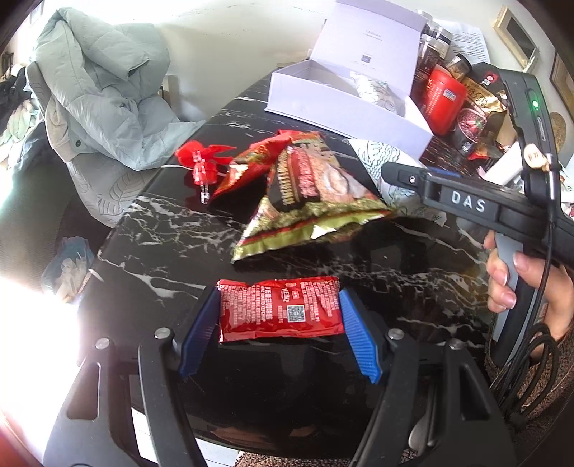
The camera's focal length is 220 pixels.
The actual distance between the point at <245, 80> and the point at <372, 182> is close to 65.3 cm.
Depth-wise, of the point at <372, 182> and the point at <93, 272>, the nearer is the point at <93, 272>.
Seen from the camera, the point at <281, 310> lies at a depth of 10.9 cm.
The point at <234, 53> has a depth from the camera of 54.5 cm.
